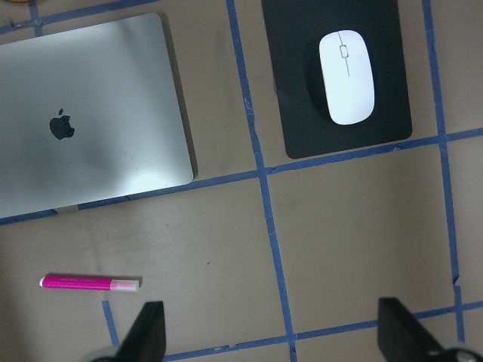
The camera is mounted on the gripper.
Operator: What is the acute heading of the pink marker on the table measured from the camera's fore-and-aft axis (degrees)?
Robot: 90
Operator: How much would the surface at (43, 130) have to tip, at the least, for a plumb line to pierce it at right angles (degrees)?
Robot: 2
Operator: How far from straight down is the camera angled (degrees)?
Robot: 9
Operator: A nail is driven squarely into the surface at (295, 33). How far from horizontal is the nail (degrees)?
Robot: 89
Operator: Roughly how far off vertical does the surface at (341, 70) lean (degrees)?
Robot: 85
